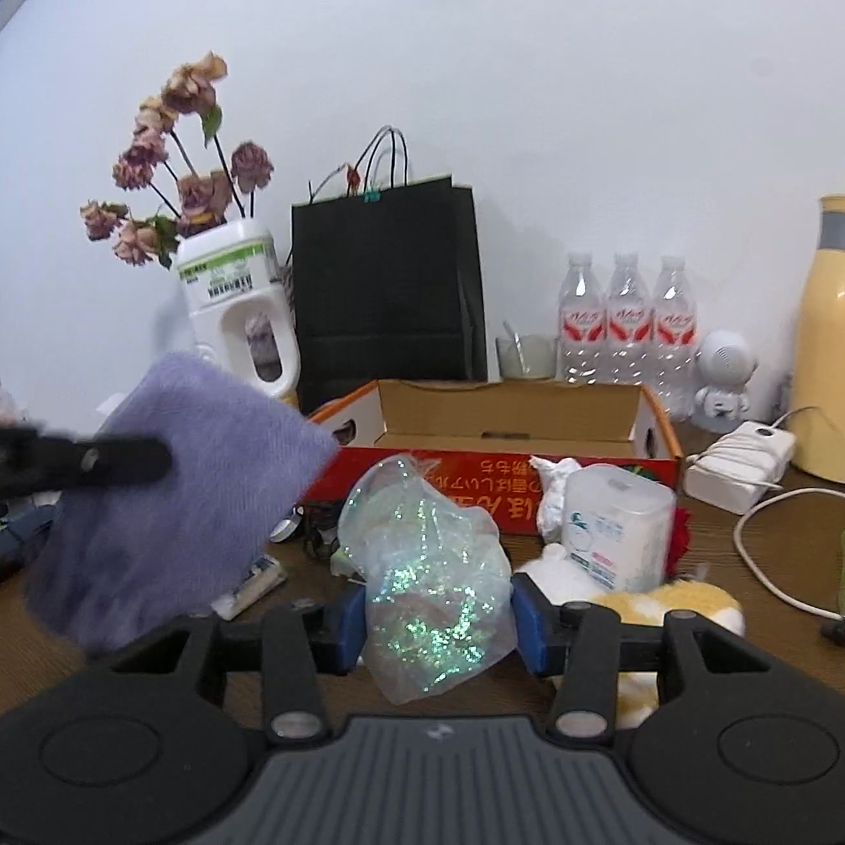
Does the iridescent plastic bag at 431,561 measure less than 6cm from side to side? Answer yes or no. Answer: Yes
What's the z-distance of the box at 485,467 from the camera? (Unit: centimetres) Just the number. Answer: 36.1
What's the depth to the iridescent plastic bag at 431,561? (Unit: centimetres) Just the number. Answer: 12.8
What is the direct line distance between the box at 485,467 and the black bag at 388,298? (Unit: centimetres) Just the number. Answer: 34.4
